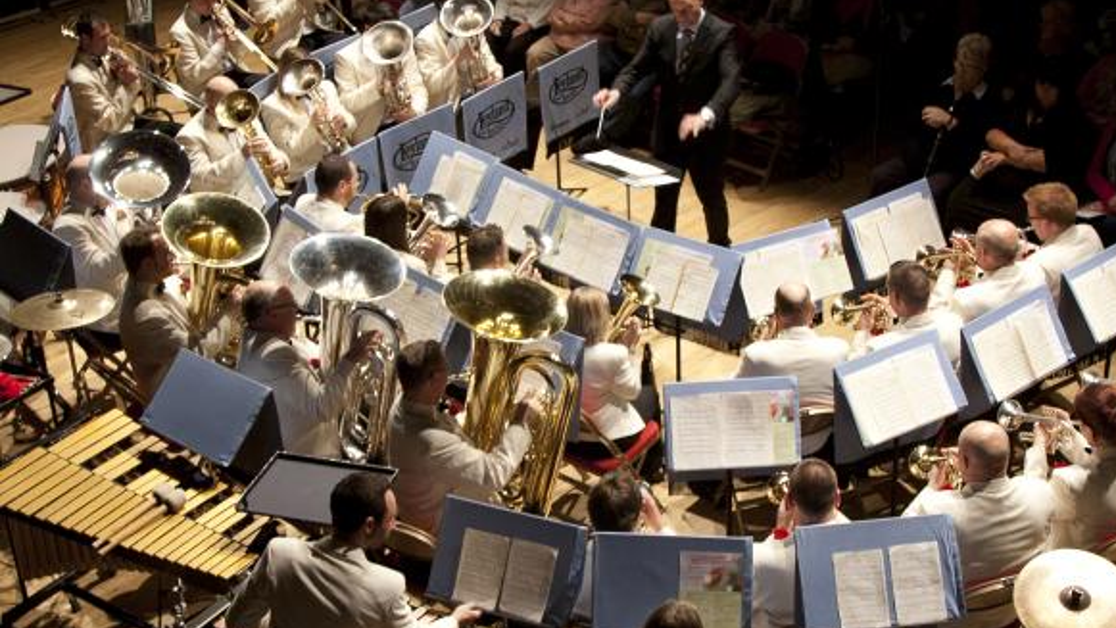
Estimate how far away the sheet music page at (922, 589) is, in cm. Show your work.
Endpoints: (912, 542), (923, 624)
Actual span: about 28.6 cm
Span in pixels = sqrt((923 - 912)^2 + (624 - 542)^2) = 83 px
Focal length: about 1490 px
Depth = focal length * actual span / span in pixels = 1490 * 28.6 / 83 = 513.4 cm
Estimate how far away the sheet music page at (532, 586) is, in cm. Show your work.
Endpoints: (535, 542), (520, 620)
Actual span: about 27.4 cm
Span in pixels = sqrt((535 - 520)^2 + (620 - 542)^2) = 79 px
Depth = focal length * actual span / span in pixels = 1490 * 27.4 / 79 = 516.8 cm
